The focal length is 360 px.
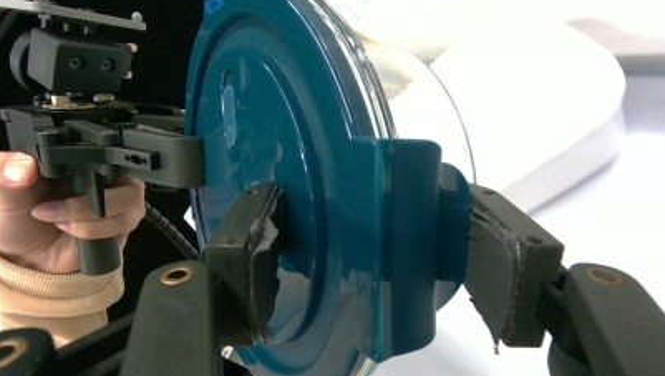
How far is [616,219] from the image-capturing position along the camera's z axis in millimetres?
202

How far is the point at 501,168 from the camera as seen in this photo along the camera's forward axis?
192 mm

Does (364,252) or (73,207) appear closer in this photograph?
(364,252)

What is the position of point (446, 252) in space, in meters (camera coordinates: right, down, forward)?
(0.026, 0.014, 0.080)

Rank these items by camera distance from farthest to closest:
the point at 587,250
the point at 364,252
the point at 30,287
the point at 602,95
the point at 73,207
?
1. the point at 30,287
2. the point at 73,207
3. the point at 587,250
4. the point at 602,95
5. the point at 364,252

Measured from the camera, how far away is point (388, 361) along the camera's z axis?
258mm

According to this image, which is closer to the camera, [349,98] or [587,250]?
[349,98]

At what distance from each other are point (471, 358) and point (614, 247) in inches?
4.11

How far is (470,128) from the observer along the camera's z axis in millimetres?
217

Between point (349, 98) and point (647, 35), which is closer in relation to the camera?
point (349, 98)

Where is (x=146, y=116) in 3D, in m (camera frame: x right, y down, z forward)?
(-0.119, -0.046, 0.232)

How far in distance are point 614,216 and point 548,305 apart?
184 millimetres

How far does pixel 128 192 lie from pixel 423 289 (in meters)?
0.24

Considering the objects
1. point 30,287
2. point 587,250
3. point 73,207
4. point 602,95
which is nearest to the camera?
point 602,95

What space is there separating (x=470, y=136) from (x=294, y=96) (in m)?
0.16

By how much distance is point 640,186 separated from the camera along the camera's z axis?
20.1cm

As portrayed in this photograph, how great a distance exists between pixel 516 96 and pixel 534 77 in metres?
0.01

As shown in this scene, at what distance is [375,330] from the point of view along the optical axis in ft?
0.23

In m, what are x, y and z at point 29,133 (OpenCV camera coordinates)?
(-0.158, -0.029, 0.188)

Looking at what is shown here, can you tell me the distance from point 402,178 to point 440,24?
33.6 centimetres

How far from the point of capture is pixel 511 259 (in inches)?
2.64

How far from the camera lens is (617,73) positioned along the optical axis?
175 mm

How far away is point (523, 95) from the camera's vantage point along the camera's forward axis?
0.664 feet
